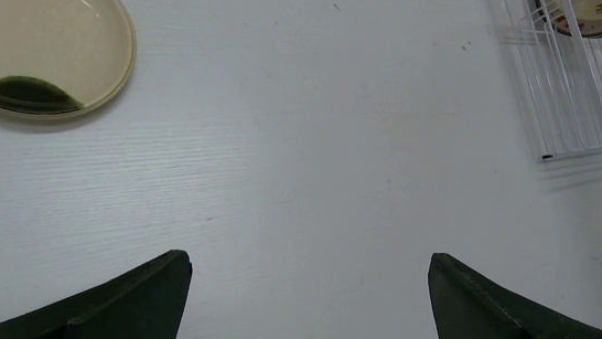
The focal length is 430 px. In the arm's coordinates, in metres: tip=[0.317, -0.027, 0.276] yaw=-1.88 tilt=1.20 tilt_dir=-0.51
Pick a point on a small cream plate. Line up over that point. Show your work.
Small cream plate: at (57, 48)
Going straight down, the gripper lands at: (180, 301)
Error right in the image ≈ -0.123 m
Error up in the image ≈ 0.210 m
Image right, in the arm's axes = (cos(yaw), sin(yaw)) = (cos(-1.88), sin(-1.88)) = (-0.304, -0.953)
Image up, in the arm's axes = (-sin(yaw), cos(yaw)) = (0.953, -0.304)
Move = error right × image right + error up × image up = -0.123 × (-0.304, -0.953) + 0.210 × (0.953, -0.304) = (0.238, 0.053) m
Target = tip + move = (0.317, -0.027) + (0.238, 0.053) = (0.555, 0.026) m
Length of the move = √(0.238² + 0.053²) = 0.244 m
Lined up before the move (within 0.02 m)? 0.244 ≥ 0.02, so no
